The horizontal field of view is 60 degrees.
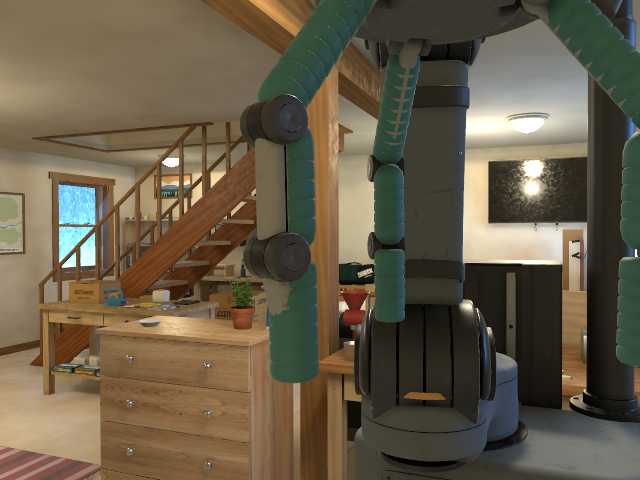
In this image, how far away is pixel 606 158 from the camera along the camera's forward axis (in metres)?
0.656

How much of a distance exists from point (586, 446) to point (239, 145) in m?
5.959

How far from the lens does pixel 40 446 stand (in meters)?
3.641

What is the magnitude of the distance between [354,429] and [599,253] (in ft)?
9.219

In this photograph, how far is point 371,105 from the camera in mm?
3427

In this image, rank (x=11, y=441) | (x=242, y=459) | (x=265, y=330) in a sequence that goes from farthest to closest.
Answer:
(x=11, y=441) → (x=265, y=330) → (x=242, y=459)

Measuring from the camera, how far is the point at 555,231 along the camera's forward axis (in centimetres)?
626.7

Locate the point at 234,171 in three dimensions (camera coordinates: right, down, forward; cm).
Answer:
(-75.4, -60.4, 493.2)

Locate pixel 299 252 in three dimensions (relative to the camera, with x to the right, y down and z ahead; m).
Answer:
(-0.006, 0.004, 0.170)

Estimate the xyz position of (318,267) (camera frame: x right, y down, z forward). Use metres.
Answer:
(-0.007, 0.126, 2.565)

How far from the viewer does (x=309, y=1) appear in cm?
235.2

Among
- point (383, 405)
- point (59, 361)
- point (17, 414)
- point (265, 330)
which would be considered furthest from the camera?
point (59, 361)

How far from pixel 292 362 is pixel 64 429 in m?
4.385

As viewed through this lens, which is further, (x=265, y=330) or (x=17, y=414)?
(x=17, y=414)

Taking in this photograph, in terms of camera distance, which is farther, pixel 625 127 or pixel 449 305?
pixel 625 127

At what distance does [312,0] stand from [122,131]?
3466 millimetres

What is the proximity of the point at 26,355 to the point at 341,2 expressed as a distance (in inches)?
281.25

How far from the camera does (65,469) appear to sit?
3.272 meters

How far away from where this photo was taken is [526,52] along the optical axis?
3.040 meters

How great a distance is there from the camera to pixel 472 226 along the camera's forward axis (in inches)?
259.82

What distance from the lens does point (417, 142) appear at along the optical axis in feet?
1.410

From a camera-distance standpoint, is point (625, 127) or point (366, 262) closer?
point (625, 127)

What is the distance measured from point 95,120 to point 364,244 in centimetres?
354.2
